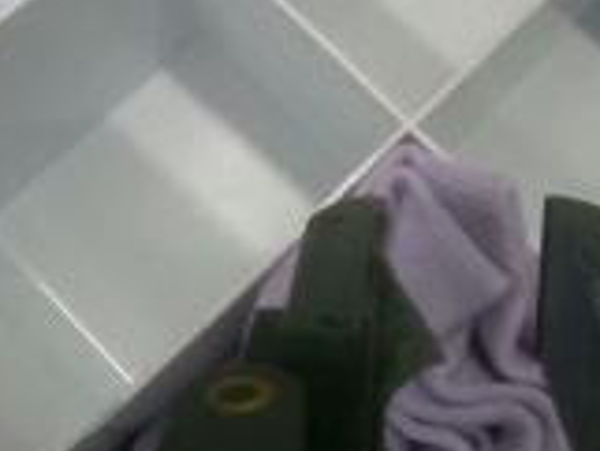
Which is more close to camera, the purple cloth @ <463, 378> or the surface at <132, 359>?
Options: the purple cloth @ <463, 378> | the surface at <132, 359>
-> the purple cloth @ <463, 378>
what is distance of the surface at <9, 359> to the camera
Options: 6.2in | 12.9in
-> 6.2in
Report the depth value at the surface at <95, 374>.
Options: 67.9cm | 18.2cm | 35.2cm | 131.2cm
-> 18.2cm
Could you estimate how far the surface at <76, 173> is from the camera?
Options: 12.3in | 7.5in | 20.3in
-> 7.5in
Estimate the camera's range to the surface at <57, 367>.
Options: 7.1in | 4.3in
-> 7.1in
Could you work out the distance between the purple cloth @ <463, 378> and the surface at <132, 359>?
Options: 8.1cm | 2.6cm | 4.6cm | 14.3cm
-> 8.1cm
